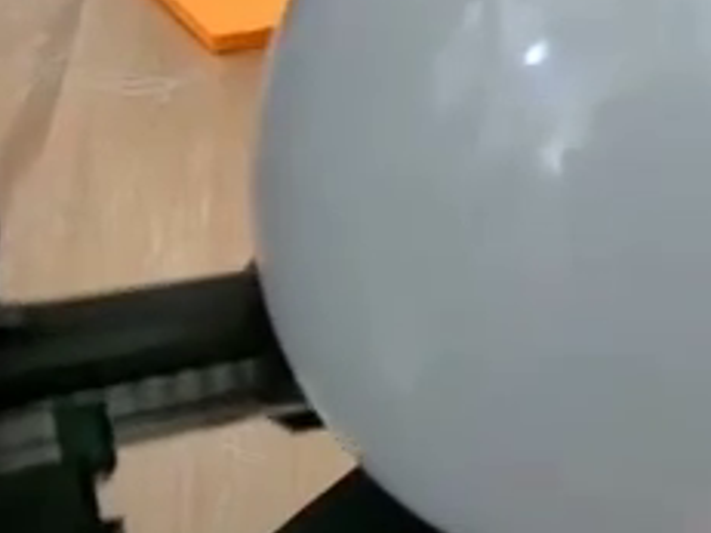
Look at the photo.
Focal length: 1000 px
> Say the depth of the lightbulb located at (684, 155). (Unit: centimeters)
5.4 centimeters
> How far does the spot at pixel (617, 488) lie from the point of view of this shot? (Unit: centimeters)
6.0 centimeters
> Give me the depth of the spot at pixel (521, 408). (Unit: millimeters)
60 millimeters
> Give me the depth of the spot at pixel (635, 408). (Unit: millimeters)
57 millimeters
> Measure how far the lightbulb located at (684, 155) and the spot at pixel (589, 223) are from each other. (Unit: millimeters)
7 millimeters
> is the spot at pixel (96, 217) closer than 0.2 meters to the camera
no
